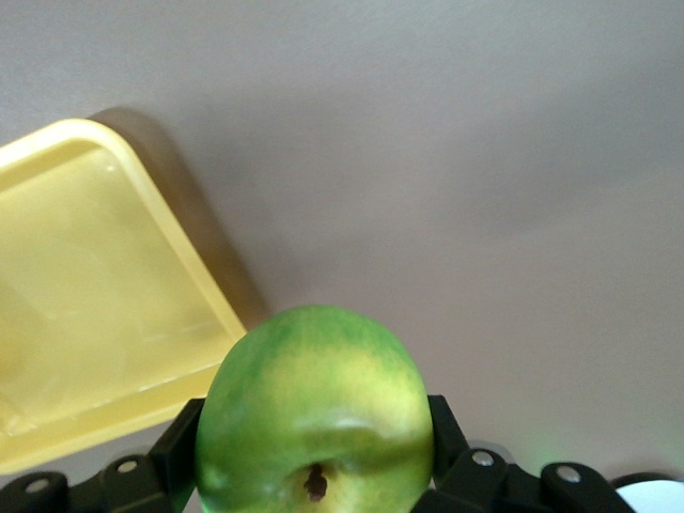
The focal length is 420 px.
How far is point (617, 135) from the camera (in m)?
0.318
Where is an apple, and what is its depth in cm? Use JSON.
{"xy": [315, 395], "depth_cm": 11.4}
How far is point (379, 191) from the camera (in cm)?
33.1
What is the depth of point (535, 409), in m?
0.451
